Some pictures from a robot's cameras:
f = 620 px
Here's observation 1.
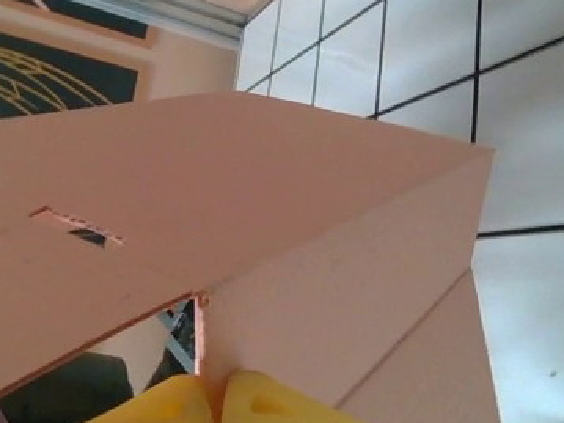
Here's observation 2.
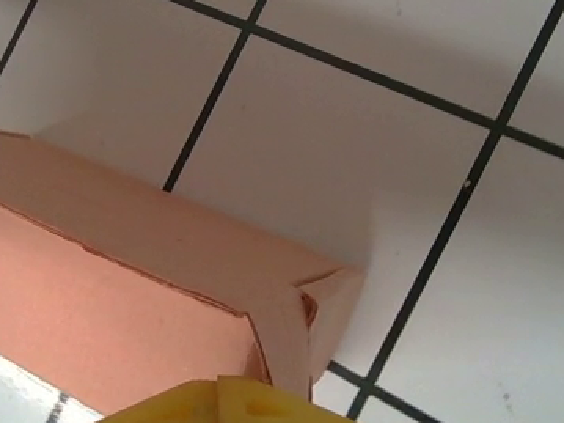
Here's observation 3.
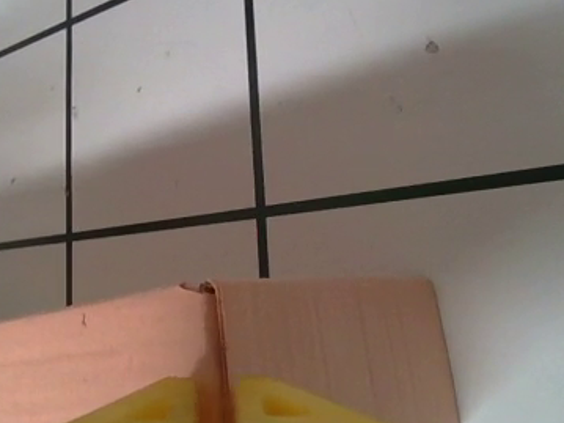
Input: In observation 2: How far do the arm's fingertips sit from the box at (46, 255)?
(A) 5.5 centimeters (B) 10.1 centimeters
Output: A
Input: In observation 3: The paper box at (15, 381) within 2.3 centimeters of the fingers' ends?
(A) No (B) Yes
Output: A
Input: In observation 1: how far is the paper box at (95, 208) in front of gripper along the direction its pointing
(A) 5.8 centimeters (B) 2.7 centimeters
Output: B
